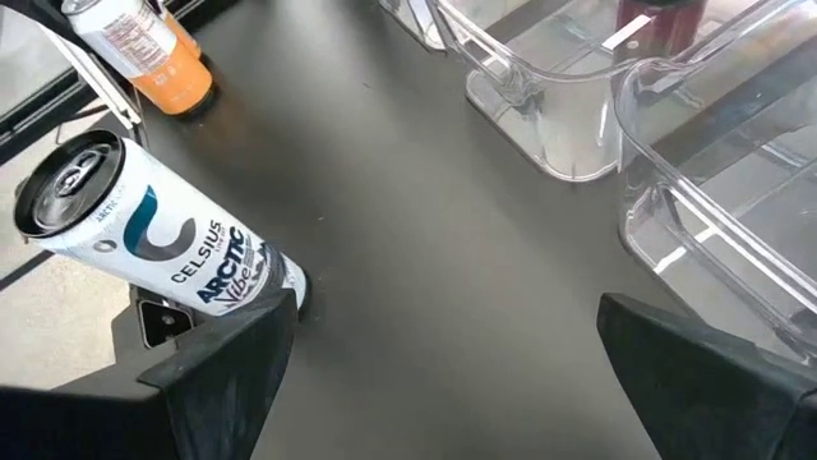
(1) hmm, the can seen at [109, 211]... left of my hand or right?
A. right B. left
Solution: B. left
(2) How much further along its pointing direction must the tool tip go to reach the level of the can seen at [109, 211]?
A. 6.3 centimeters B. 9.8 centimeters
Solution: A. 6.3 centimeters
